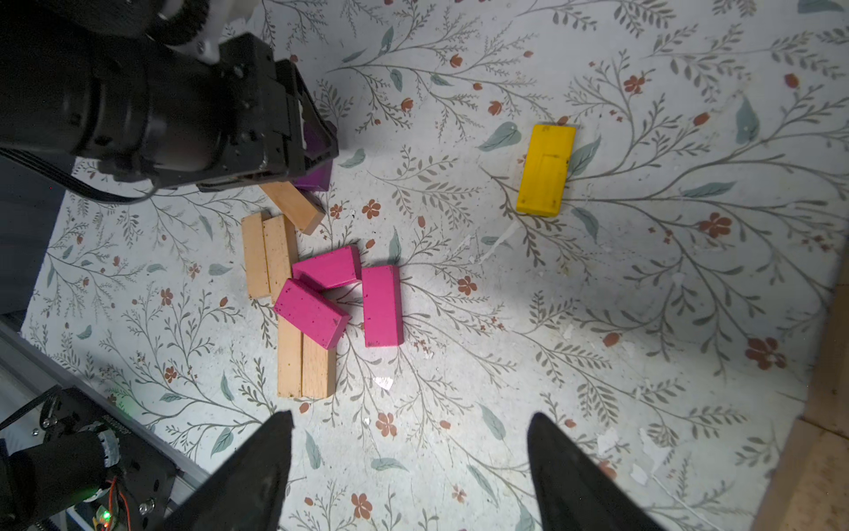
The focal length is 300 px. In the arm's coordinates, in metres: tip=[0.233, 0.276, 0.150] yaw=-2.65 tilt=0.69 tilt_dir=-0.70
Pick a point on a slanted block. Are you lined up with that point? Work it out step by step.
Slanted block: at (298, 207)
Going straight down, the gripper lands at: (467, 364)
Error right in the picture: about -0.148 m
Error up in the picture: about 0.124 m
Picture right, in the arm's axes = (cos(yaw), sin(yaw)) = (cos(-2.65), sin(-2.65)) = (-0.882, -0.472)
Picture up, in the arm's axes = (-sin(yaw), cos(yaw)) = (0.472, -0.882)
Move = error right * picture right + error up * picture up = -0.148 * (-0.882, -0.472) + 0.124 * (0.472, -0.882) = (0.189, -0.040) m
New position = tip + move = (0.233, 0.276) + (0.189, -0.040) = (0.422, 0.236) m
Length of the move = sqrt(0.189^2 + (-0.040)^2) = 0.193 m
Lined up (within 0.02 m)? 0.193 >= 0.02, so no
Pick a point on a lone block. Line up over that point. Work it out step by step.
Lone block: at (546, 170)
Going straight down, the gripper lands at: (467, 364)
Error right in the picture: about 0.062 m
Error up in the picture: about 0.130 m
Picture right, in the arm's axes = (cos(yaw), sin(yaw)) = (cos(-2.65), sin(-2.65)) = (-0.882, -0.472)
Picture up, in the arm's axes = (-sin(yaw), cos(yaw)) = (0.472, -0.882)
Move = error right * picture right + error up * picture up = 0.062 * (-0.882, -0.472) + 0.130 * (0.472, -0.882) = (0.007, -0.144) m
New position = tip + move = (0.233, 0.276) + (0.007, -0.144) = (0.240, 0.132) m
Length of the move = sqrt(0.007^2 + (-0.144)^2) = 0.144 m
Lined up before the move (within 0.02 m)? 0.144 >= 0.02, so no
